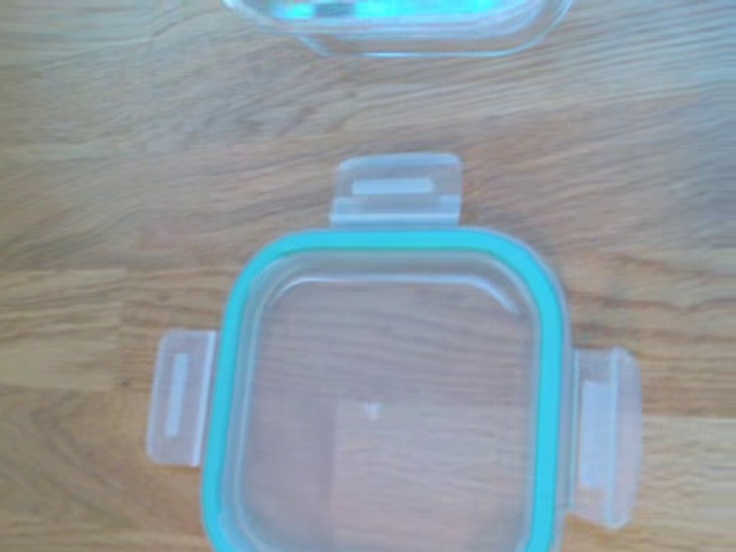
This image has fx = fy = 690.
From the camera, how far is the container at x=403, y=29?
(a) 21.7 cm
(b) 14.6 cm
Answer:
(a) 21.7 cm
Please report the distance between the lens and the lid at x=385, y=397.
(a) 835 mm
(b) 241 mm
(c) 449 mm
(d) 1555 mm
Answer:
(b) 241 mm
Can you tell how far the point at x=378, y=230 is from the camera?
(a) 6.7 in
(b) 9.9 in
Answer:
(b) 9.9 in
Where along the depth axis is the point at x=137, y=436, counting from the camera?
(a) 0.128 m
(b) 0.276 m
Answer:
(b) 0.276 m
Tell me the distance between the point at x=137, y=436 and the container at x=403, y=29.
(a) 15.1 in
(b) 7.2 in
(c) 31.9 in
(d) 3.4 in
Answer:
(b) 7.2 in
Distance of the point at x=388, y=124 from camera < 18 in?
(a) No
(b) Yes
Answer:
(b) Yes
